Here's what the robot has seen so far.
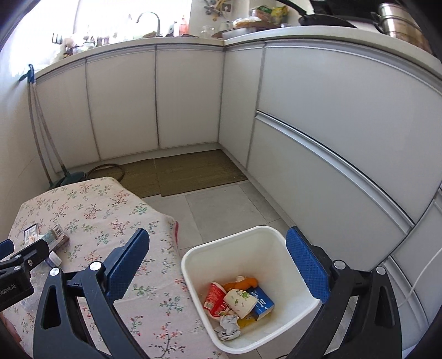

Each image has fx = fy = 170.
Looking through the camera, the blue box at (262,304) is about 390 millimeters away.
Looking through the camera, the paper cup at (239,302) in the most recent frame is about 376 millimeters away.
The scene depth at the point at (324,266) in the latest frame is 63 millimeters.
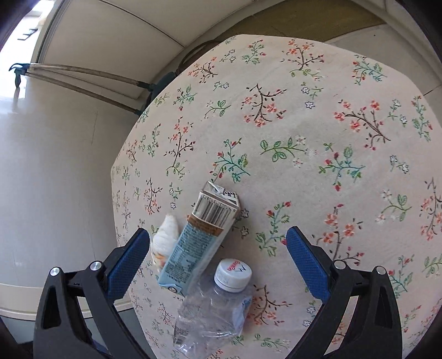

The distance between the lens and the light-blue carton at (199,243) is 135 millimeters.
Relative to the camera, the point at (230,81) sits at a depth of 189 millimeters.
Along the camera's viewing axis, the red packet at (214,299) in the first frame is 389 millimeters out.
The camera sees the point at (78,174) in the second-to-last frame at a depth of 744 millimeters.
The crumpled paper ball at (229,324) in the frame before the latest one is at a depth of 327 millimeters.
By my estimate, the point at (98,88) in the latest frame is 603 millimeters from the camera.
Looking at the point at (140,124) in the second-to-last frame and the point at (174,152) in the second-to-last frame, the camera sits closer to the point at (140,124) in the second-to-last frame.
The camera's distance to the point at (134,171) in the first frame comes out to 979 millimeters.
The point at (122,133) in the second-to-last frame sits 880 millimeters from the camera.
